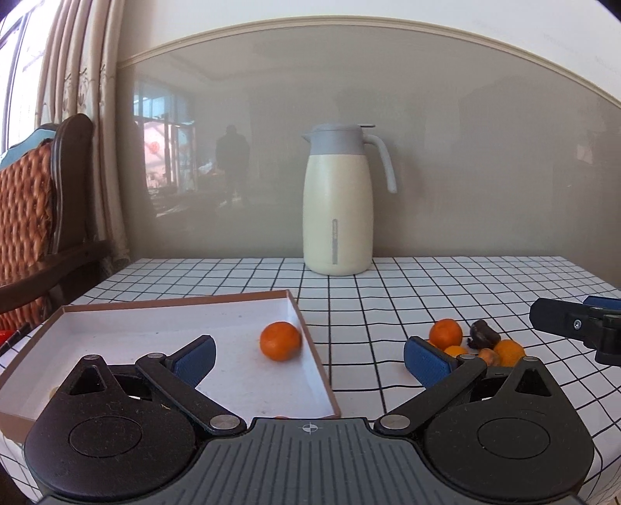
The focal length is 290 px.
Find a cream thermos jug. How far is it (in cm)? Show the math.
Position in the image: (339, 202)
Edge pixels: (347, 275), (351, 124)
Span in the image = √((351 − 347)² + (275 − 124)²) = 151 px
Real span ≈ 26.6 cm
Distance = focal length × real span ÷ span in the image = 290 × 26.6 ÷ 151 = 51.1 cm
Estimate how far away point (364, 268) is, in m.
0.537
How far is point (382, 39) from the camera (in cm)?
48.8
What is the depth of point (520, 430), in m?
0.048
